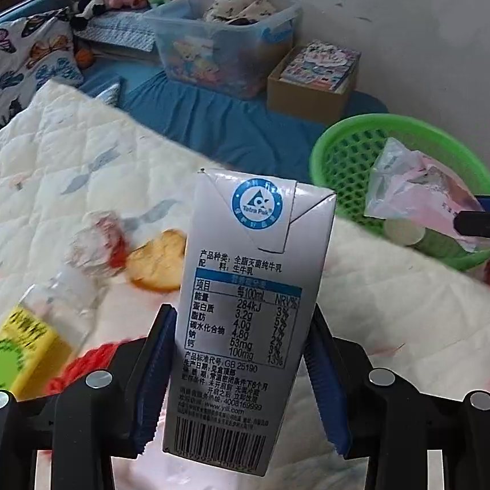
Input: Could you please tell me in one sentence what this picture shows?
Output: A two-jawed gripper is holding up a printed carton over a pale quilted surface with various items scattered around.
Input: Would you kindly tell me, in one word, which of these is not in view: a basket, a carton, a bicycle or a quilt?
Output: Bicycle
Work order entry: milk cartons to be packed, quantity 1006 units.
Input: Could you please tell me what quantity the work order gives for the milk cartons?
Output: 1006 units
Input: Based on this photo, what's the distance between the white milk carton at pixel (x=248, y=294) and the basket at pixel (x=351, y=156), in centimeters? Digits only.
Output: 45.6
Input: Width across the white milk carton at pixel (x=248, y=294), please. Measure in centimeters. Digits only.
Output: 4.0
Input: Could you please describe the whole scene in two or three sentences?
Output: A dark gripper with blue pads holds a white carton with Chinese text and a barcode above a pale quilted cover. Around it are a green basket with a pink and white plastic package, a yellow-labelled container, a golden-brown item and something red. Behind them, a clear storage bin and a cardboard box rest on blue fabric near a wall.
